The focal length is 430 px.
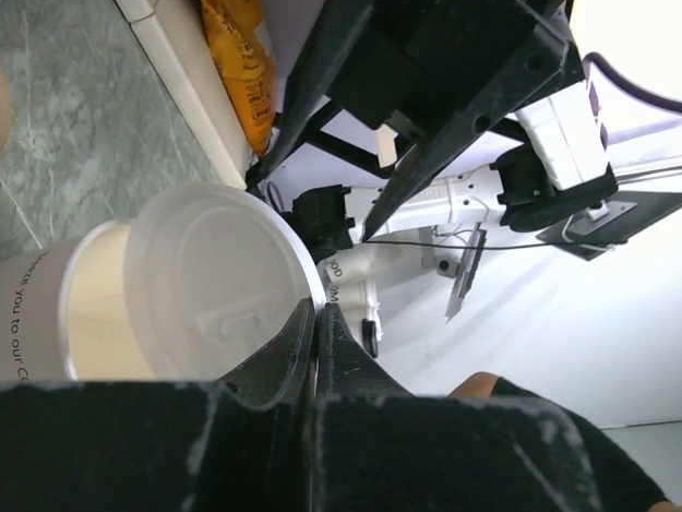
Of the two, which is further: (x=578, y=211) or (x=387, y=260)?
(x=387, y=260)

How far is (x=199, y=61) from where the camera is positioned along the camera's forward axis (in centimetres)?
49.3

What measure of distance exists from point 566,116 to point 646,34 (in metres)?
0.467

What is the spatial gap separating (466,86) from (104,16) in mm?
333

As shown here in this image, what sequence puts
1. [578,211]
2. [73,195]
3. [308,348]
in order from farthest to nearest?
[578,211], [73,195], [308,348]

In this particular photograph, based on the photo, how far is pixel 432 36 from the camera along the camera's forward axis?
0.665 feet

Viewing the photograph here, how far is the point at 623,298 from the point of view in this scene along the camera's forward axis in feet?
4.704

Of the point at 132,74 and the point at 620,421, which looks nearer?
the point at 132,74

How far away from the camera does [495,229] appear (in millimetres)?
861

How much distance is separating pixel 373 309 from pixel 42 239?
0.769m

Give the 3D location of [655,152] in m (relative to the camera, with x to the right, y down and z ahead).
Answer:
(0.623, -0.205, 0.843)

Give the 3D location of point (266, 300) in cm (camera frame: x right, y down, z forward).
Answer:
(-2.7, 1.7, 15.8)

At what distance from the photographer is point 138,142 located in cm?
38.5

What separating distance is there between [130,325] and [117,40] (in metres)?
0.320

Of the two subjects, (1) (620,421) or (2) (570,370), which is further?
(1) (620,421)

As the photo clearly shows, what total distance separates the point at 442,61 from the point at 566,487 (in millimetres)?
216

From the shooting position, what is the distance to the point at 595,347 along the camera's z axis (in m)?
1.616

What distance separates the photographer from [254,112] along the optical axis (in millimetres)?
595

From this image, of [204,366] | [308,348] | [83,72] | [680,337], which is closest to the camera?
[308,348]

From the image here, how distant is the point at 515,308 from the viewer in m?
1.461

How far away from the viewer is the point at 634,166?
0.863 m

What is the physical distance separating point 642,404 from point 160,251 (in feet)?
7.823

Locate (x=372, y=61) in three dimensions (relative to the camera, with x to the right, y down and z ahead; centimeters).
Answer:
(1.6, -9.9, 21.9)
